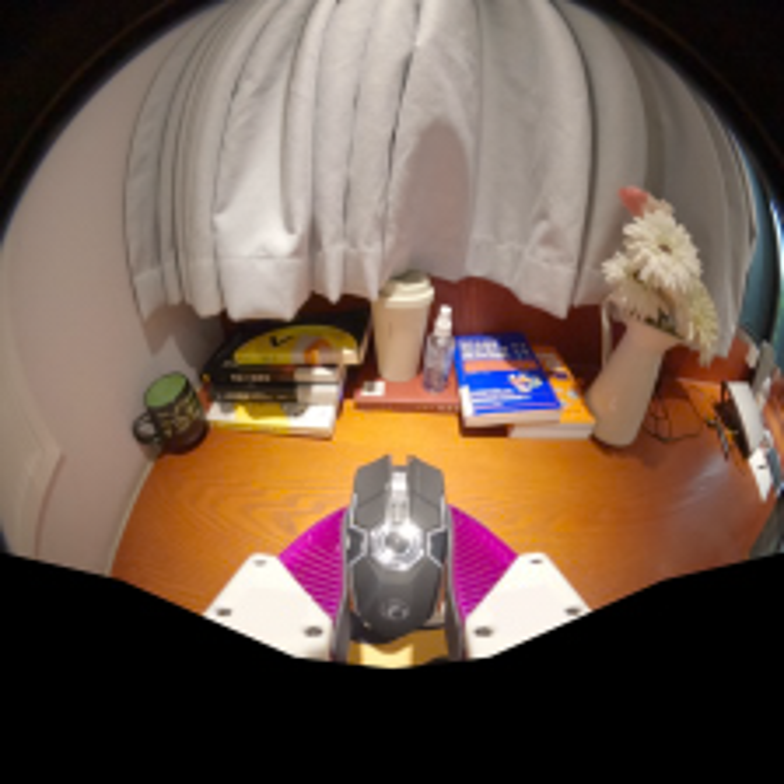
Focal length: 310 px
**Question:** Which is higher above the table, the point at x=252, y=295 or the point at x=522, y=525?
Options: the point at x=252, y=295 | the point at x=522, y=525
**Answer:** the point at x=252, y=295

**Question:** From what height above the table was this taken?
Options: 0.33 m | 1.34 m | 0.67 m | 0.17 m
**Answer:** 0.33 m

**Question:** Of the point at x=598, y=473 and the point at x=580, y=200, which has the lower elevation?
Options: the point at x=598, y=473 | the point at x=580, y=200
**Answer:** the point at x=598, y=473

